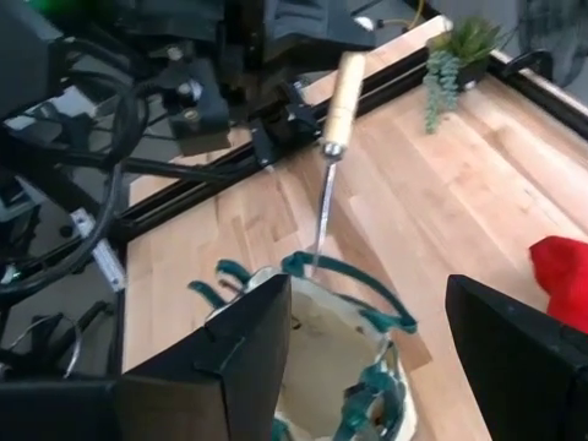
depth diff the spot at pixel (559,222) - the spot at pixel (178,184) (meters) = -0.364
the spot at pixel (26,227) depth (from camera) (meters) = 2.922
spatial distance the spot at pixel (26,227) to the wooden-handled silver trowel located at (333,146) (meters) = 3.255
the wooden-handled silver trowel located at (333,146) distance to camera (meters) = 0.245
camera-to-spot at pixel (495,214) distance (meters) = 0.485
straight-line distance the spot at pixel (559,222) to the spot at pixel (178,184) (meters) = 0.655
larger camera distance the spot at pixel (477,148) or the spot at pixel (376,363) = spot at pixel (477,148)
